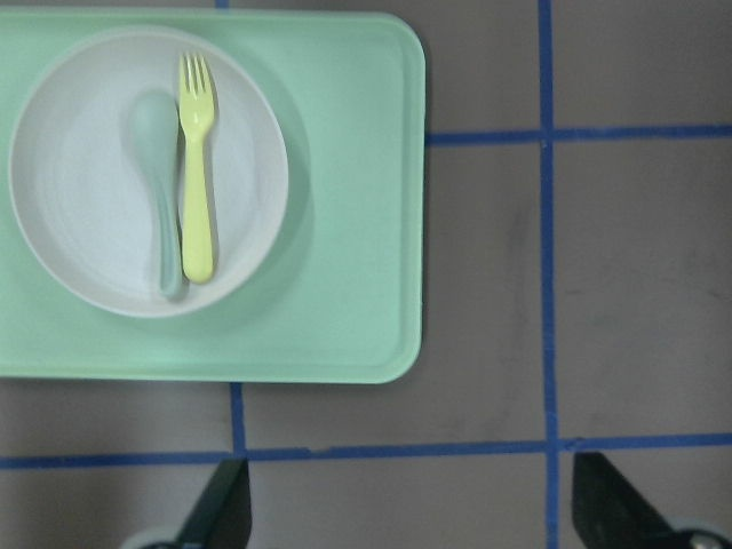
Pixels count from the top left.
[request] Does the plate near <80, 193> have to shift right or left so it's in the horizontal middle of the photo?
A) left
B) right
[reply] B
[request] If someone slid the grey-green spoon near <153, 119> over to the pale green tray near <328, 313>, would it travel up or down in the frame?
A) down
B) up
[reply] A
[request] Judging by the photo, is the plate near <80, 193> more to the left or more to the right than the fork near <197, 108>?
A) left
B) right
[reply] A
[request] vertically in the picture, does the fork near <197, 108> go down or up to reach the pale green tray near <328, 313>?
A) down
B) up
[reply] A
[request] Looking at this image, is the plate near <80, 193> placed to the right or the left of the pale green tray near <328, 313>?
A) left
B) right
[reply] A
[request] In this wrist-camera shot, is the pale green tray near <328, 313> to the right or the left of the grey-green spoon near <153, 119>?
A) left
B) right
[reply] B
